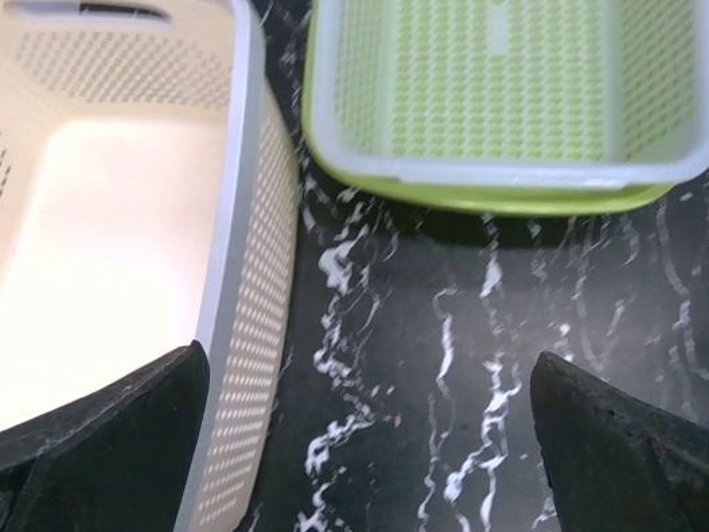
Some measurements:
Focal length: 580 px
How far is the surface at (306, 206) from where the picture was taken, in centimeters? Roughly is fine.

49 cm

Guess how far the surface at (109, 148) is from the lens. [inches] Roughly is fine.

21 in

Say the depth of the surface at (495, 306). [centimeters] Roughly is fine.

46 cm

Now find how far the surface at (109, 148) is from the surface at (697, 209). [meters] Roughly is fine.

0.50 m

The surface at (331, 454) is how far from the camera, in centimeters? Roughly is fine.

45 cm

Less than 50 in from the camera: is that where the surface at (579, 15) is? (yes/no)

yes

